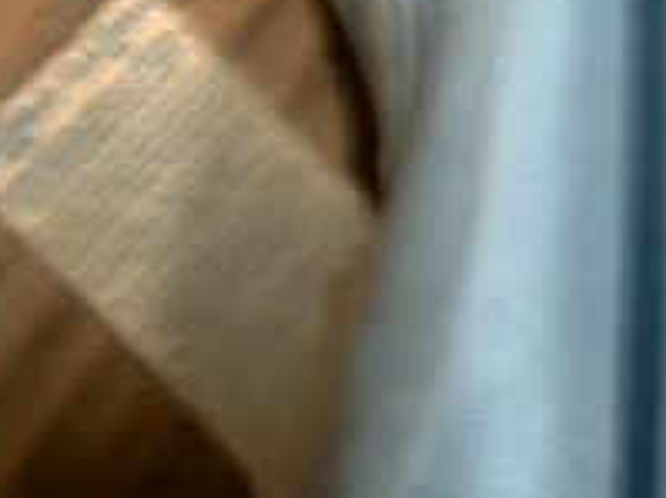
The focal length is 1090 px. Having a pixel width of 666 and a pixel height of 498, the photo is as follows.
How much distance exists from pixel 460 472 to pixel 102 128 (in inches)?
1.92

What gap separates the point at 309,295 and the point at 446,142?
0.021 meters

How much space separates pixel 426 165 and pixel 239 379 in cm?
2.8

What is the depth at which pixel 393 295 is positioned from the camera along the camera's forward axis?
0.106 metres

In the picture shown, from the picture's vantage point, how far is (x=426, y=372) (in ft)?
0.342

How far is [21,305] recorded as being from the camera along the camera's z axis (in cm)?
10.5

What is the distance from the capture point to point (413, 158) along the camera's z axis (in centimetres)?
10.7

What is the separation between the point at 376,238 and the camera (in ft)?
0.365

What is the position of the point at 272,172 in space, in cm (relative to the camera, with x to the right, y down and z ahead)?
(-0.6, -0.8, 11.1)

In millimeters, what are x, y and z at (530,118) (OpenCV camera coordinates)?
(19, -13, 108)

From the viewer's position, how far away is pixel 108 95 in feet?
0.357

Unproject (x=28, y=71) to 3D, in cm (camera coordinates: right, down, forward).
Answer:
(-3.0, -1.8, 10.8)

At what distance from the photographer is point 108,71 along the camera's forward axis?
4.29 inches

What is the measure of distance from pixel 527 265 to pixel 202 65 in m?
0.038

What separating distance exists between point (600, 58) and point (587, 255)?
0.81 inches

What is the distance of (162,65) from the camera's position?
0.361ft

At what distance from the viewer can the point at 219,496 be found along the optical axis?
106 mm

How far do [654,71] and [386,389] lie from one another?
4.3 cm
